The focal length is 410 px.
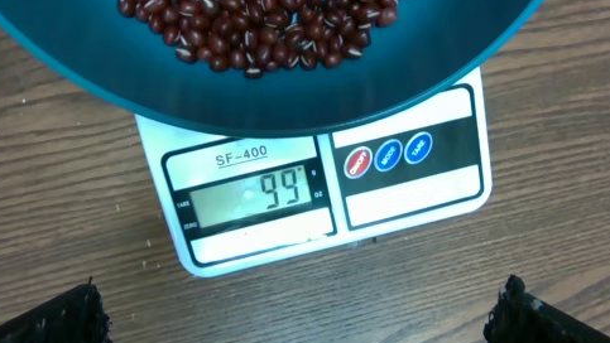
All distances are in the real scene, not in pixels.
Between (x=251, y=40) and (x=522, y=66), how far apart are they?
143 millimetres

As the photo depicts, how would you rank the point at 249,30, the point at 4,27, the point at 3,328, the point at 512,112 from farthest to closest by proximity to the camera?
the point at 512,112, the point at 249,30, the point at 4,27, the point at 3,328

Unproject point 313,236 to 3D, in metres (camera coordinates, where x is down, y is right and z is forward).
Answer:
(0.030, 0.004, 0.194)

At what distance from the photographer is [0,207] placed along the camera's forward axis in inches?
7.67

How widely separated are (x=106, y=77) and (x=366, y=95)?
71 mm

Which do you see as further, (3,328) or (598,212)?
(598,212)

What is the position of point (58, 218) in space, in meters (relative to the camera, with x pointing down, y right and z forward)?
(0.023, -0.119, 0.197)

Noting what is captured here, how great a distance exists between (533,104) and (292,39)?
0.450ft

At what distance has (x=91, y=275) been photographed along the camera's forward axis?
0.202 m

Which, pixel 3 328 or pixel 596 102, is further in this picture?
pixel 596 102

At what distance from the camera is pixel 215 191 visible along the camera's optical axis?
0.183 meters

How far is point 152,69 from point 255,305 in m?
0.131

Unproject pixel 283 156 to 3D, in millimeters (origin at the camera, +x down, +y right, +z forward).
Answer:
(-7, -10, 183)

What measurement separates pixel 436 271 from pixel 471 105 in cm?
8.9

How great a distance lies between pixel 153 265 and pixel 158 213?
2.6cm

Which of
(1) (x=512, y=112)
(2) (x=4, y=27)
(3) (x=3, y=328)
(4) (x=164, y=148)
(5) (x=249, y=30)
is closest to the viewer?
(3) (x=3, y=328)

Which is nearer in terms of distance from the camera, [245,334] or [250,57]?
[250,57]

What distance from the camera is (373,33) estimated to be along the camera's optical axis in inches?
6.09

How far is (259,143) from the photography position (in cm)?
18.1

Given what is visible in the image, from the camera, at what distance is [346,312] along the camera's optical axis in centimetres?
21.5

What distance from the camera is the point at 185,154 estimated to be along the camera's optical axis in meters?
0.178

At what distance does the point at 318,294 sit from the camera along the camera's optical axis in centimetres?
21.2

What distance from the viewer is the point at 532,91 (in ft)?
0.684
